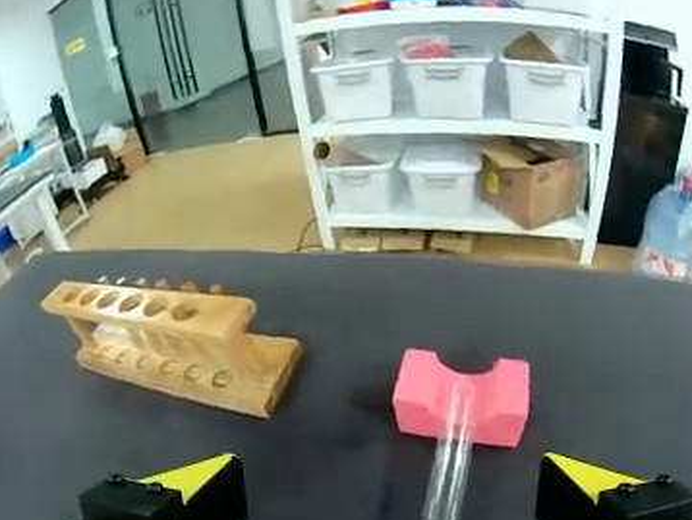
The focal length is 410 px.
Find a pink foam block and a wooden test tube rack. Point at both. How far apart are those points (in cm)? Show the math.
Pink foam block: pixel (424, 379), depth: about 25.0 cm
Wooden test tube rack: pixel (145, 341), depth: about 32.4 cm
Difference in the image plane: about 25.2 cm
Depth difference = 32.4 - 25.0 = 7.4 cm
Straight-line distance = sqrt(difference in the image plane^2 + depth difference^2) = sqrt(25.2^2 + 7.4^2) = 26.3 cm
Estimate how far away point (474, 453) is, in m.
0.252
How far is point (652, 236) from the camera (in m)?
1.361
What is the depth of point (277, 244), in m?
1.920
